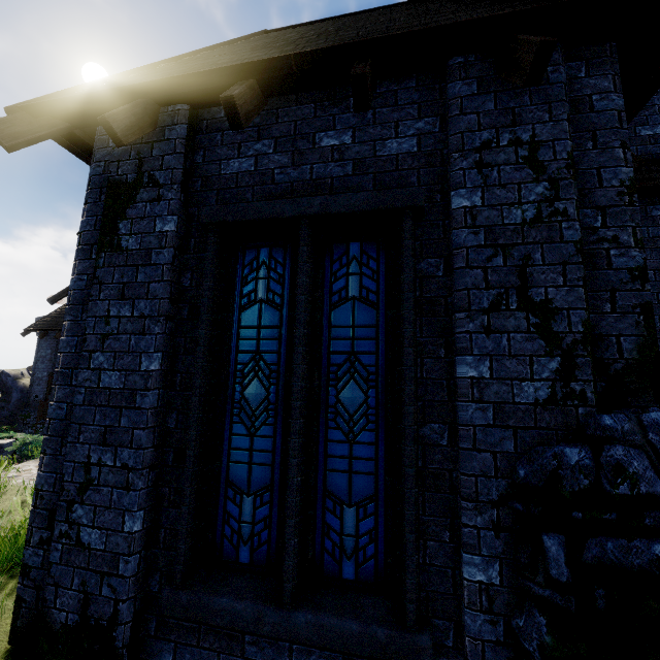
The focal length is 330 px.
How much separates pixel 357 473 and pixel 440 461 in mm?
760

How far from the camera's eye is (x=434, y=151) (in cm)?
329

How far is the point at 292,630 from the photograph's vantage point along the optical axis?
2.70 m

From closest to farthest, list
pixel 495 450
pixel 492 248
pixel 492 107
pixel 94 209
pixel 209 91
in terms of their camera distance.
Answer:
pixel 495 450 < pixel 492 248 < pixel 492 107 < pixel 209 91 < pixel 94 209

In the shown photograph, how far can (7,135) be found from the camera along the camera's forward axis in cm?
382

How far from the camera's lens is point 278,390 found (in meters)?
3.34

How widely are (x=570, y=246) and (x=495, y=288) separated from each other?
2.18 feet

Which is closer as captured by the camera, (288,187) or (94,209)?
(288,187)

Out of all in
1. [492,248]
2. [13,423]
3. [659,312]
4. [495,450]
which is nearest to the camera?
[495,450]

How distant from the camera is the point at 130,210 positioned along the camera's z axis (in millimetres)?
3705

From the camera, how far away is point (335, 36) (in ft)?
12.7

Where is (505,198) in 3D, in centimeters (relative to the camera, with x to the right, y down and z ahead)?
(152, -114, 285)

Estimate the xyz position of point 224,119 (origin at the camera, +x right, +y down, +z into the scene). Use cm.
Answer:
(-125, -250, 391)

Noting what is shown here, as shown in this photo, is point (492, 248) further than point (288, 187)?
No

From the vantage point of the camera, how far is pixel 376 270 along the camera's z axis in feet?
10.9

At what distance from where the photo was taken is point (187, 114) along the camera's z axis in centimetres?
380

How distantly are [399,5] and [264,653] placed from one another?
8.75m

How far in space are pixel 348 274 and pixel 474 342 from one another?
4.54 ft

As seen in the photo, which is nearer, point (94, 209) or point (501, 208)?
point (501, 208)

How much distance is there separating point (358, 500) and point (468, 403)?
1336mm

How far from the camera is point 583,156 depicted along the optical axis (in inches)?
117

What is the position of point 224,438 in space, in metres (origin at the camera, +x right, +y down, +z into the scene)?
(-1.08, 1.11, 3.37)

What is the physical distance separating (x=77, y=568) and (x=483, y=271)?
4603mm
